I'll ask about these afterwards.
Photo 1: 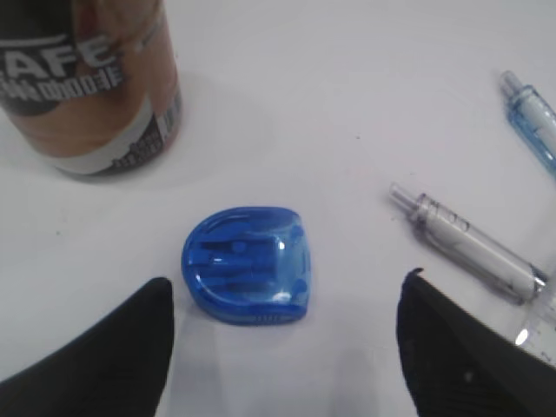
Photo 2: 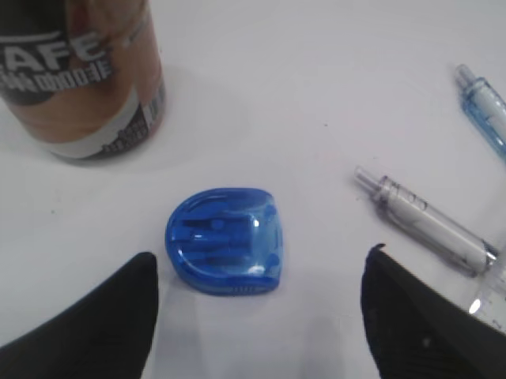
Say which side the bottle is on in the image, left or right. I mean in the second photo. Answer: left
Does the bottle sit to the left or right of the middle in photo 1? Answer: left
